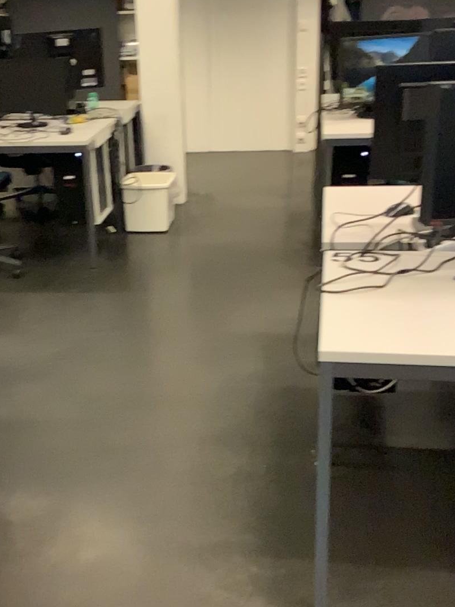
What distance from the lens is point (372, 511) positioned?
271 cm

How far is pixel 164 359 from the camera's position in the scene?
3.83m

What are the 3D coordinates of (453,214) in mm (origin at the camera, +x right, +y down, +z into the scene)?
(599, -236, 2447)

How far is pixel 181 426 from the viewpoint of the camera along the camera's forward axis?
325 cm

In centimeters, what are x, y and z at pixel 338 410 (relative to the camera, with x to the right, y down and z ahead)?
(41, 39, 333)

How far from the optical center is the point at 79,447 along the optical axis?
10.2ft

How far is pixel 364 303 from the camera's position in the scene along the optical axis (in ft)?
7.55

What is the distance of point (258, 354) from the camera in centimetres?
385

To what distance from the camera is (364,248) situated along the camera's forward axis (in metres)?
2.79

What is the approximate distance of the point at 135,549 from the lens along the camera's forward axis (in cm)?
255

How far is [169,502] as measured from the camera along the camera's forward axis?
278cm
